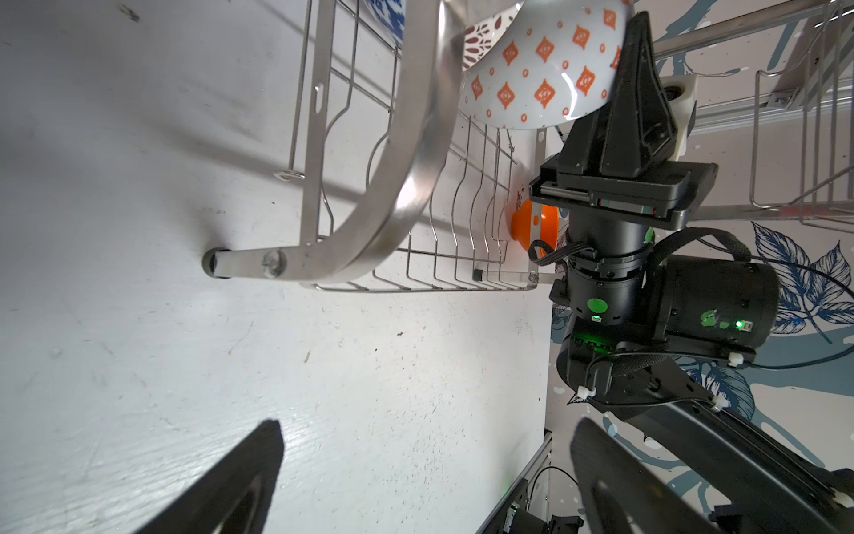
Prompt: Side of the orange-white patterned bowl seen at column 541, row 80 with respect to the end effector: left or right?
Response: Right, that's it.

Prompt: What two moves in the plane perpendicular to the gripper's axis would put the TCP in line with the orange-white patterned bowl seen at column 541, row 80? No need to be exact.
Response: You'd move 0.07 meters right and 0.10 meters up.

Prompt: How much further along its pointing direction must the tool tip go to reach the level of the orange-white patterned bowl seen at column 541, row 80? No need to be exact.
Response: I'd say 0.13 meters.

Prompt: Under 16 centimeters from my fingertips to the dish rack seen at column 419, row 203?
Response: yes

